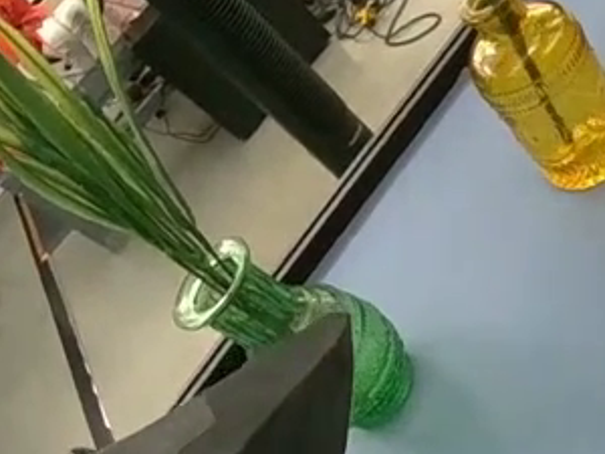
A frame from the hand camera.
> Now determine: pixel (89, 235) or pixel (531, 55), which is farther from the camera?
Pixel (89, 235).
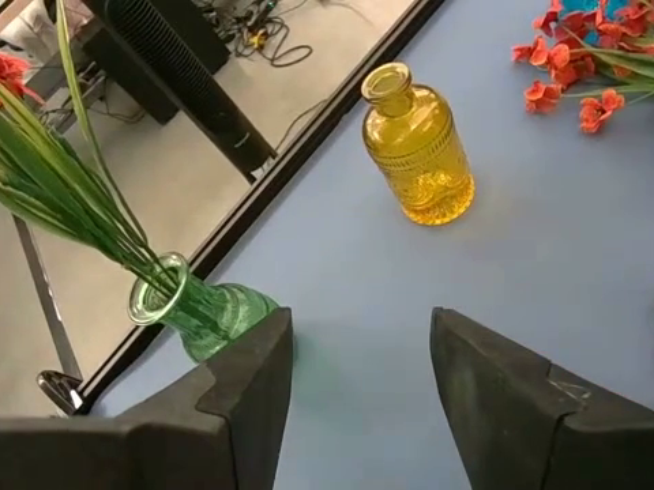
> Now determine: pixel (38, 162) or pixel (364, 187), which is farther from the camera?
Pixel (364, 187).
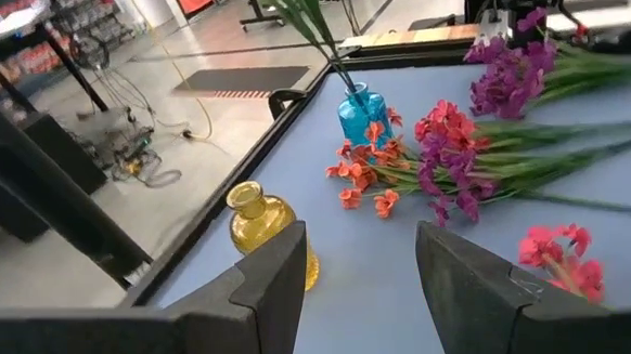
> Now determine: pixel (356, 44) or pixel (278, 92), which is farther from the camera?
Pixel (356, 44).
